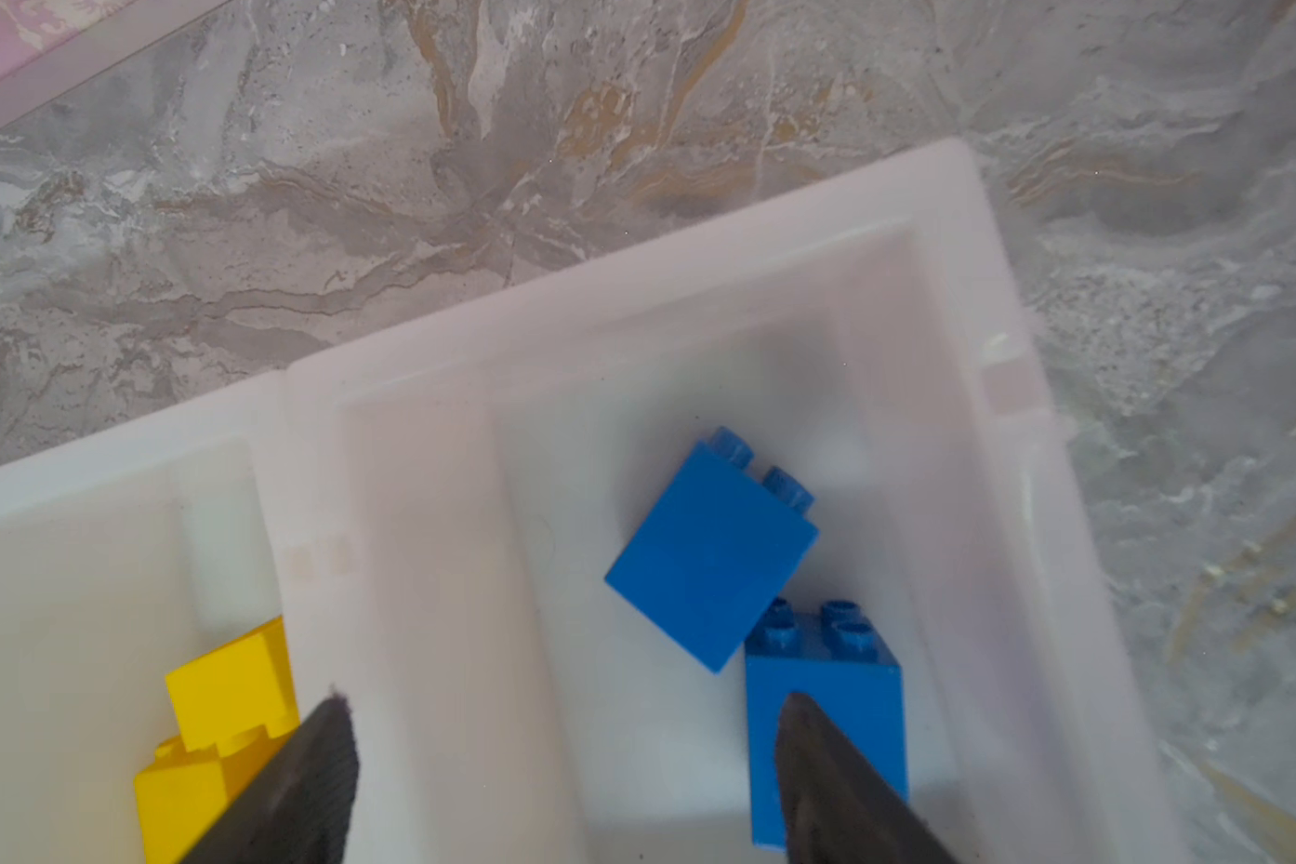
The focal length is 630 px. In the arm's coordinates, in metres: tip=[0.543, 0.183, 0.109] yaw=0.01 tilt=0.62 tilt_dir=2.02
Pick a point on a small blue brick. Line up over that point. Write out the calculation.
Small blue brick: at (725, 537)
Where the gripper would land: (643, 592)
Error right in the picture ≈ 0.024 m
Error up in the picture ≈ 0.020 m
Picture right, in the arm's axes = (cos(yaw), sin(yaw)) = (cos(0.01), sin(0.01)) = (1.000, 0.010)
Picture up, in the arm's axes = (-sin(yaw), cos(yaw)) = (-0.010, 1.000)
Move = error right × picture right + error up × picture up = 0.024 × (1.000, 0.010) + 0.020 × (-0.010, 1.000) = (0.024, 0.020) m
New position = tip + move = (0.543, 0.183) + (0.024, 0.020) = (0.567, 0.203) m
Length of the move = √(0.024² + 0.020²) = 0.031 m
Lined up to begin with (within 0.02 m)? 0.031 ≥ 0.02, so no
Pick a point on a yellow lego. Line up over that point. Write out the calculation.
Yellow lego: at (235, 687)
Where the gripper would land: (643, 592)
Error right in the picture ≈ -0.092 m
Error up in the picture ≈ -0.016 m
Picture right, in the arm's axes = (cos(yaw), sin(yaw)) = (cos(0.01), sin(0.01)) = (1.000, 0.010)
Picture up, in the arm's axes = (-sin(yaw), cos(yaw)) = (-0.010, 1.000)
Move = error right × picture right + error up × picture up = -0.092 × (1.000, 0.010) + (-0.016) × (-0.010, 1.000) = (-0.092, -0.017) m
New position = tip + move = (0.543, 0.183) + (-0.092, -0.017) = (0.451, 0.166) m
Length of the move = √((-0.092)² + (-0.017)²) = 0.094 m
Lined up to begin with (within 0.02 m)? 0.094 ≥ 0.02, so no
